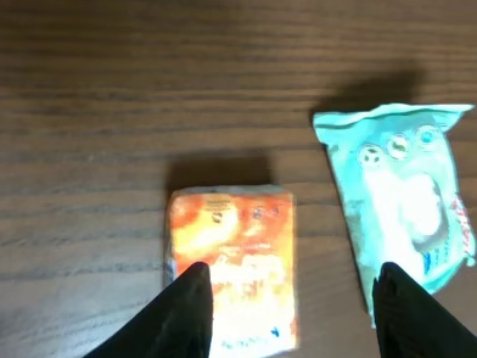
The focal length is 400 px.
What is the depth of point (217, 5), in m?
0.182
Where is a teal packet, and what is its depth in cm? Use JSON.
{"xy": [403, 205], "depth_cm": 19.8}
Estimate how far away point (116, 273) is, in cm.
17.0
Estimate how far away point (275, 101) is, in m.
0.198
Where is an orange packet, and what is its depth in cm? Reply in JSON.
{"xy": [233, 269], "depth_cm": 16.2}
